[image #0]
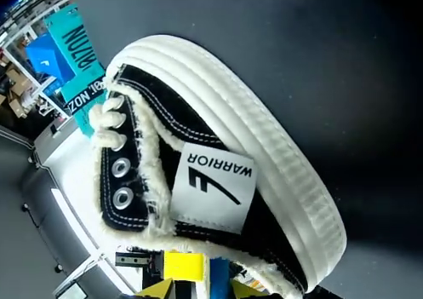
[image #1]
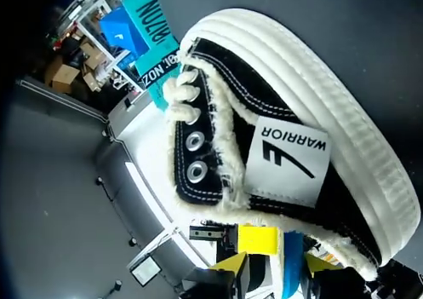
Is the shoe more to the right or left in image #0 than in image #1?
left
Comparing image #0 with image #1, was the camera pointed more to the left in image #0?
no
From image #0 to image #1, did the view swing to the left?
yes
